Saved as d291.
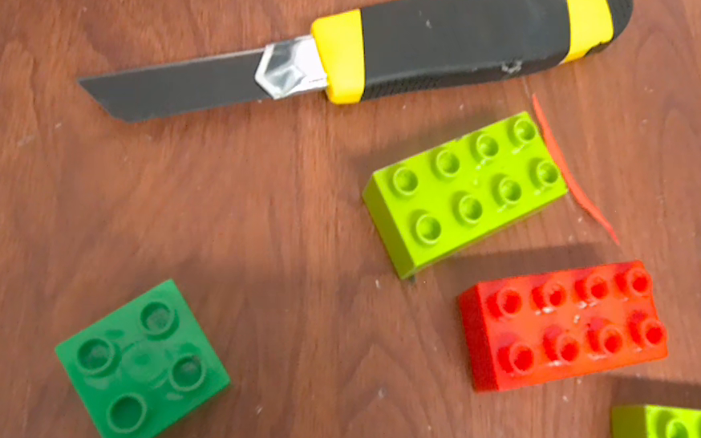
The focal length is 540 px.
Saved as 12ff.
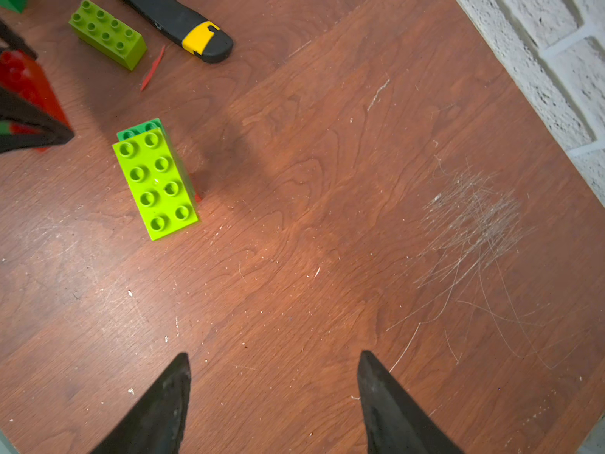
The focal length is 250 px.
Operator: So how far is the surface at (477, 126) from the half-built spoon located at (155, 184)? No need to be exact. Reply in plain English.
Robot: Roughly 41cm.
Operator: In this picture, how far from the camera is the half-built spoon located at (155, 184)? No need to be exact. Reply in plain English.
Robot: Maybe 15cm.
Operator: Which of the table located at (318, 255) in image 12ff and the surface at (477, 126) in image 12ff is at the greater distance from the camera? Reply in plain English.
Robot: The surface at (477, 126) in image 12ff is further away.
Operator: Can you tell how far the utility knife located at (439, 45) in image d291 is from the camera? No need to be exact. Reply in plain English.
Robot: Maybe 19cm.
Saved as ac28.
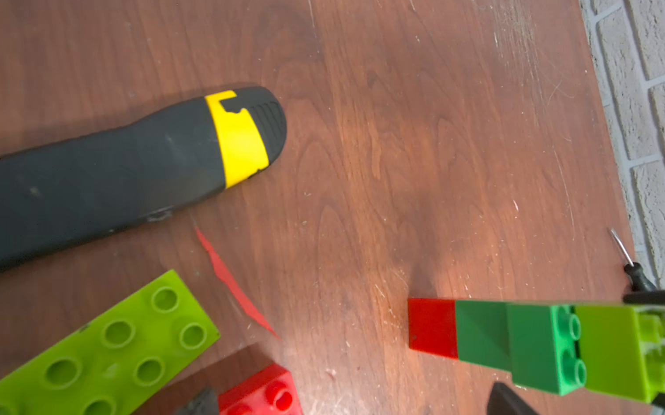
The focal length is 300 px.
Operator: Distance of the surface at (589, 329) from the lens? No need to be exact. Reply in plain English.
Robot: I'd say 11cm.
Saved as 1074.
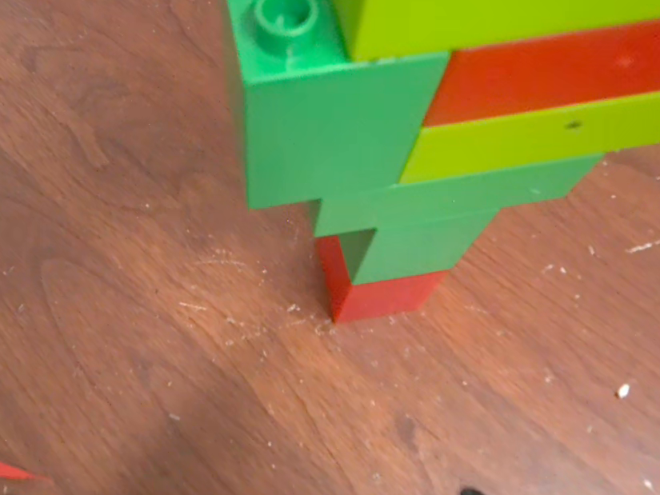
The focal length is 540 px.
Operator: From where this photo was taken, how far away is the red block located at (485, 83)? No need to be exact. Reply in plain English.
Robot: Looks like 8cm.
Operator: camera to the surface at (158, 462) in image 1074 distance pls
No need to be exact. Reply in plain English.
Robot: Depth: 18cm.
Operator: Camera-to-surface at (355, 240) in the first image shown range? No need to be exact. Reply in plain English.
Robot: The camera is 18cm from the surface at (355, 240) in the first image shown.
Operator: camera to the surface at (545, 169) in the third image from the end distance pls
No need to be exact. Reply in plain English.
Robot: Estimated at 40cm.
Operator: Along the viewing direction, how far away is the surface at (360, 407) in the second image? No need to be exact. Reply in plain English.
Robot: Somewhere near 30cm.
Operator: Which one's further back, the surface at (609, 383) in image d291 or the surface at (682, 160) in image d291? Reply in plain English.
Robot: That's the surface at (682, 160) in image d291.
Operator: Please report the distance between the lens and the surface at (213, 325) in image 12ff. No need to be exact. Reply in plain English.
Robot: Around 27cm.
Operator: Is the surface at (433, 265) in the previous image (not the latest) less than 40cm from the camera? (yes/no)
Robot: yes
